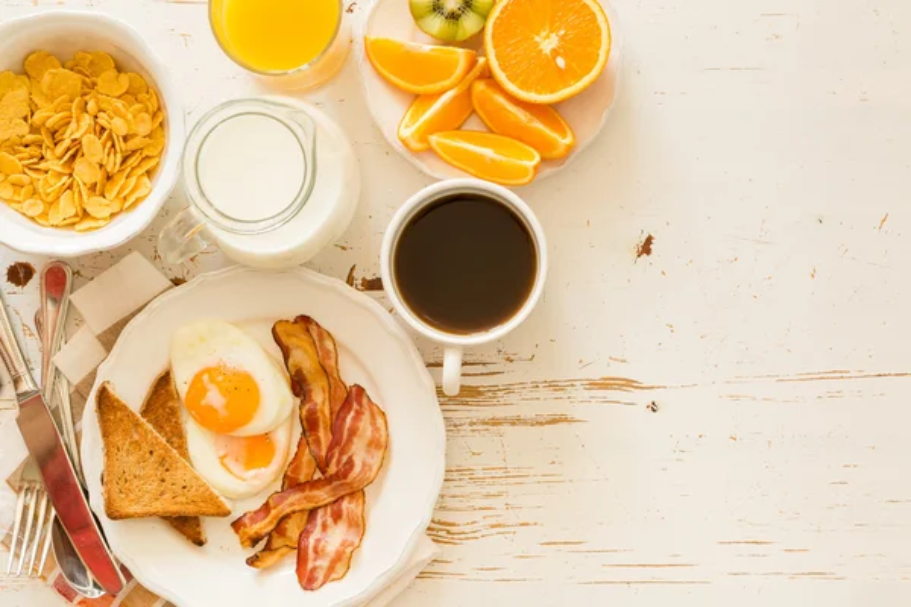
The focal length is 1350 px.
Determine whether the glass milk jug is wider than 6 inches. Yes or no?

No.

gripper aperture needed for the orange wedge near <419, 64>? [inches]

Best guess: 1.1 inches.

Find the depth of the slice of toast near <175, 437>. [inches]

Roughly 30.8 inches.

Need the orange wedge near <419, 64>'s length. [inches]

About 2.2 inches, I think.

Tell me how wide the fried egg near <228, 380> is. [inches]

About 2.2 inches across.

